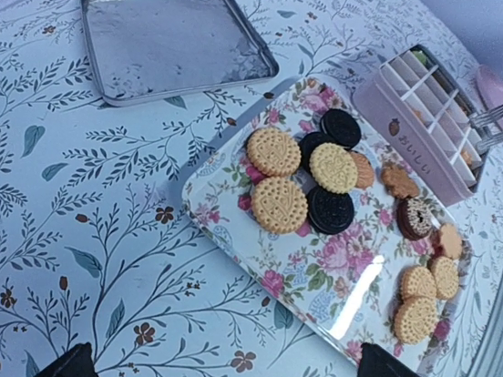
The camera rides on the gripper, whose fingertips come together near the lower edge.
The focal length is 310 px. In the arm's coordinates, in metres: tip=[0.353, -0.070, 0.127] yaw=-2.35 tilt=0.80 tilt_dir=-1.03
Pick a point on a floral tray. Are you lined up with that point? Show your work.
Floral tray: at (335, 280)
Where the gripper would land if lowered straight down: (183, 335)
Offset right in the image ~ 0.127 m
Offset up in the image ~ 0.041 m
Image right, in the arm's axes = (cos(yaw), sin(yaw)) = (cos(-2.35), sin(-2.35)) = (-0.703, -0.711)
Image up, in the arm's axes = (-sin(yaw), cos(yaw)) = (0.711, -0.703)
Move = offset right * image right + offset up * image up = 0.127 * (-0.703, -0.711) + 0.041 * (0.711, -0.703) = (-0.060, -0.119) m
New position = tip + move = (0.353, -0.070) + (-0.060, -0.119) = (0.293, -0.189) m
Length of the move = sqrt((-0.060)**2 + (-0.119)**2) = 0.133 m
Lined up (within 0.02 m)? 0.133 >= 0.02, so no
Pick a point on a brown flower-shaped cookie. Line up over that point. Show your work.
Brown flower-shaped cookie: at (396, 179)
Where the gripper would land if lowered straight down: (183, 335)
Offset right in the image ~ 0.213 m
Offset up in the image ~ 0.142 m
Image right, in the arm's axes = (cos(yaw), sin(yaw)) = (cos(-2.35), sin(-2.35)) = (-0.703, -0.711)
Image up, in the arm's axes = (-sin(yaw), cos(yaw)) = (0.711, -0.703)
Move = offset right * image right + offset up * image up = 0.213 * (-0.703, -0.711) + 0.142 * (0.711, -0.703) = (-0.049, -0.251) m
New position = tip + move = (0.353, -0.070) + (-0.049, -0.251) = (0.304, -0.321) m
Length of the move = sqrt((-0.049)**2 + (-0.251)**2) = 0.256 m
Lined up already (within 0.02 m)? 0.256 >= 0.02, so no
